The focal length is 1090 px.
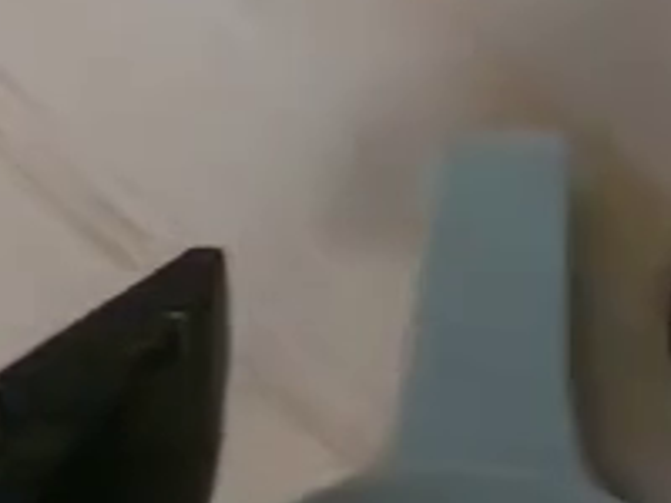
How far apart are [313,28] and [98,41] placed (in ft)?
0.077

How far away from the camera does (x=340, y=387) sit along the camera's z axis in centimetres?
11.6

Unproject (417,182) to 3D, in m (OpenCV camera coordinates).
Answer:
(0.008, -0.007, 0.110)

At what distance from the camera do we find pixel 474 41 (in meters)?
0.106

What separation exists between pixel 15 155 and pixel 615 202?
64 millimetres

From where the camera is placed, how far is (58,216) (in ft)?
0.391

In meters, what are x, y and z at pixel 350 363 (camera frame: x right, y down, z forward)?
(0.002, 0.011, 0.116)

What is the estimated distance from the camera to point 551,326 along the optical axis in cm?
9.4

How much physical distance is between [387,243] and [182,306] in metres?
0.027

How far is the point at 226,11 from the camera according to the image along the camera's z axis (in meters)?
0.110

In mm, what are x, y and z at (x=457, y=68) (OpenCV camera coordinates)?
(12, -18, 107)

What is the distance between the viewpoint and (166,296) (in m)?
0.096

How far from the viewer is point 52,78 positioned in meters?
0.116

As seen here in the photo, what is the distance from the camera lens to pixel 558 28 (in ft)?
0.341

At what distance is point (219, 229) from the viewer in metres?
0.116
